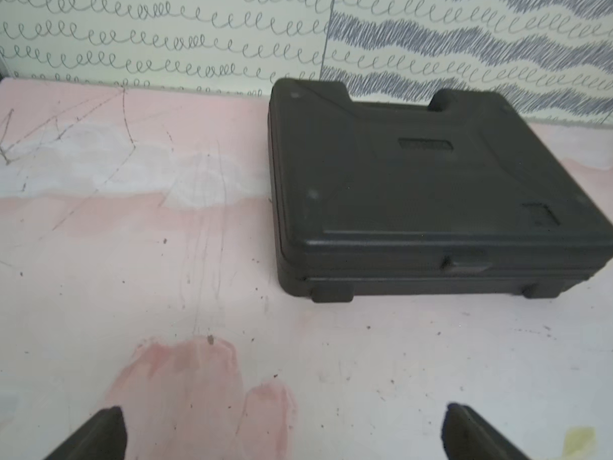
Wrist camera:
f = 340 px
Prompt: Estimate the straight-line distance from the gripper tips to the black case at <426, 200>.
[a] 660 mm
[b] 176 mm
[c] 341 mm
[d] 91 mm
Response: [b] 176 mm

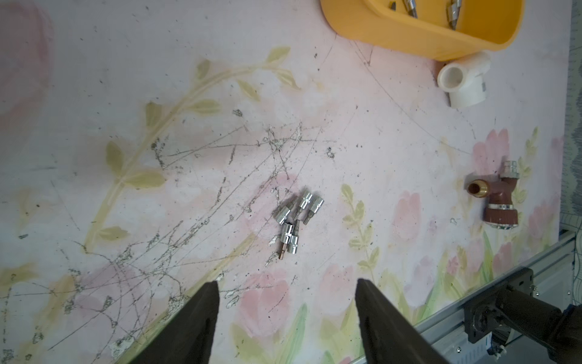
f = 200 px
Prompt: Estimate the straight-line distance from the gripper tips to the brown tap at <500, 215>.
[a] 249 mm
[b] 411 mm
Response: [b] 411 mm

